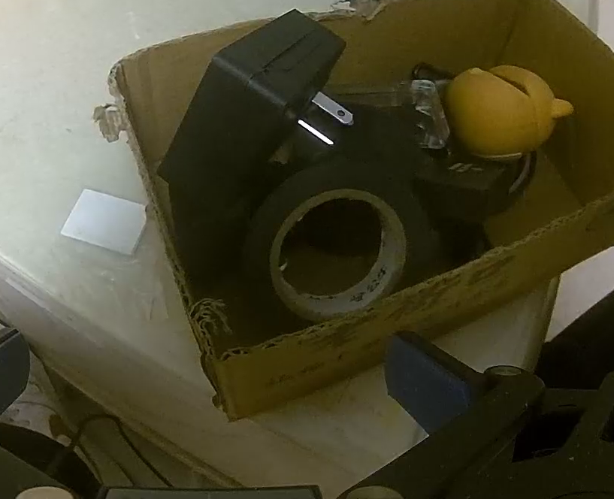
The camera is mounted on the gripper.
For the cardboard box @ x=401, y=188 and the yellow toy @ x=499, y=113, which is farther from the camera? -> the yellow toy
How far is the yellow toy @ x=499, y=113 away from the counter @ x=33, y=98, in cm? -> 25.6cm
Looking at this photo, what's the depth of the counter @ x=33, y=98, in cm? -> 29.2cm
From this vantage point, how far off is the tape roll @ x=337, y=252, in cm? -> 25.0cm
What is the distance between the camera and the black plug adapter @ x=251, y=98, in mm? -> 162mm
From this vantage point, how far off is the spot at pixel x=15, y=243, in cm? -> 24.5cm
